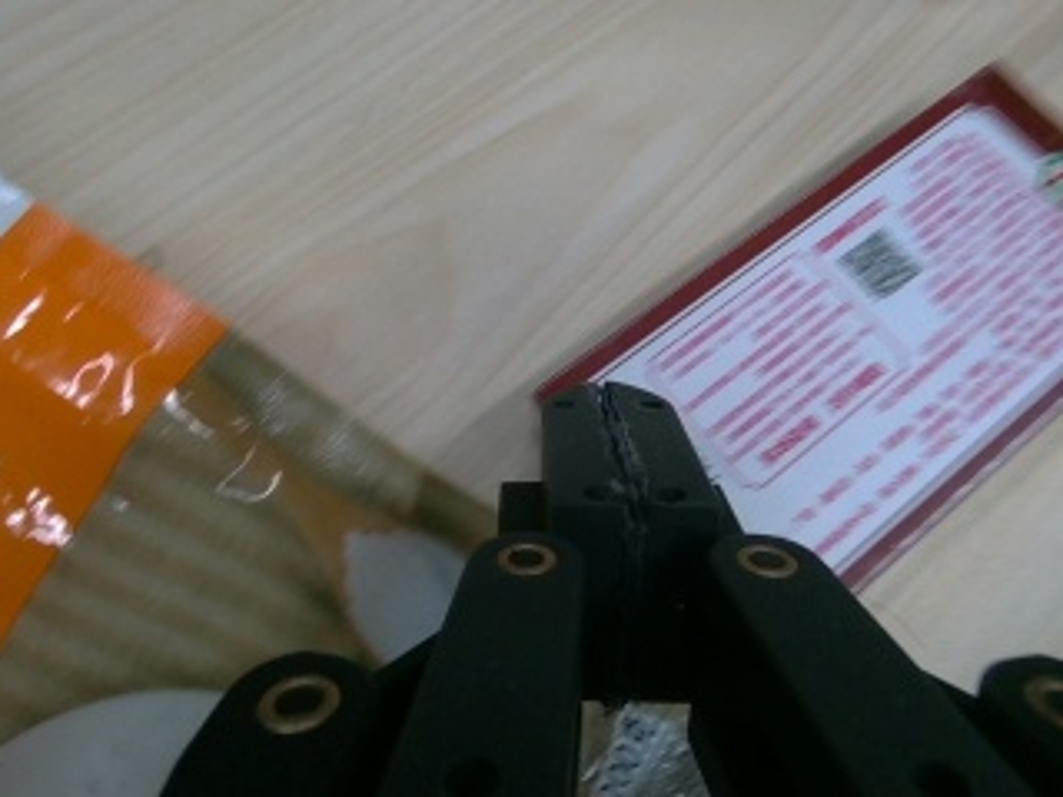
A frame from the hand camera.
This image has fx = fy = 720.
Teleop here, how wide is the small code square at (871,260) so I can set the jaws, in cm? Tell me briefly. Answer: Probably around 1.4 centimetres.
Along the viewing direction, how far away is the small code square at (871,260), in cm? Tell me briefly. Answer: 16.0 centimetres.
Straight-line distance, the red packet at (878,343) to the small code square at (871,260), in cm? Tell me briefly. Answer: Somewhere around 2.0 centimetres.
